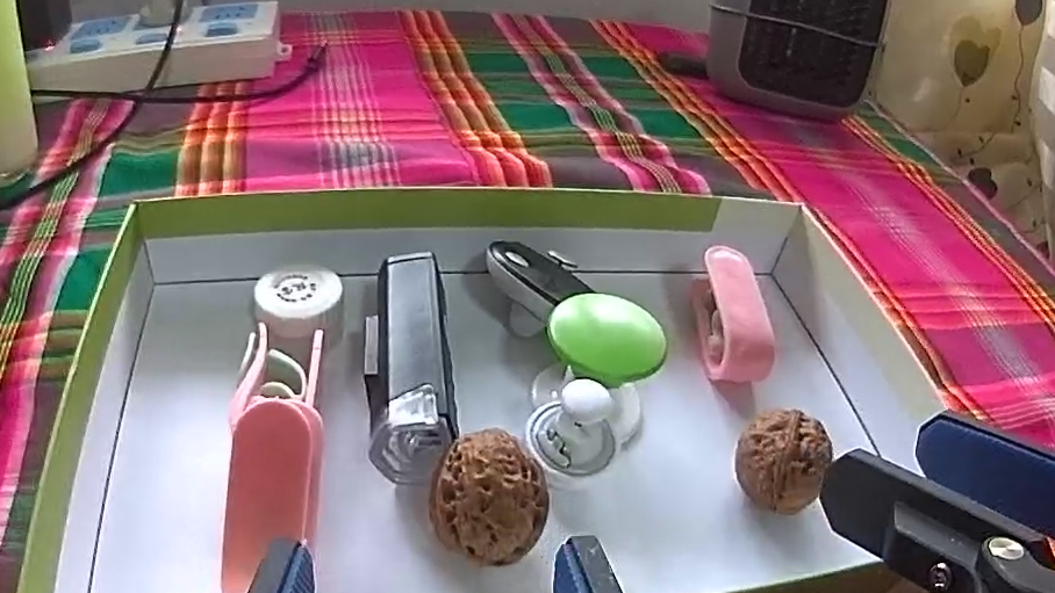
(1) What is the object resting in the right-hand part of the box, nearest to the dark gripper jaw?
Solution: It is a walnut in its shell.
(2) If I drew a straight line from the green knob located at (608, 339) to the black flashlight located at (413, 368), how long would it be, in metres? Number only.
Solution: 0.052
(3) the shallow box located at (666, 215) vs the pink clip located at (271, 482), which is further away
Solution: shallow box
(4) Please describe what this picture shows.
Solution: The picture shows a shallow green-rimmed box with a white interior holding walnuts, pink clips, a black light and other small items, set on a brightly coloured cloth with gripper jaws visible in the foreground.
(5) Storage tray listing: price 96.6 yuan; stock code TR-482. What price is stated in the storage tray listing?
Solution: The stated price is 96.6 yuan.
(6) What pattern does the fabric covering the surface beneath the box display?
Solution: Multicoloured plaid
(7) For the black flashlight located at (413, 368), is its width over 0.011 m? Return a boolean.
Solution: True
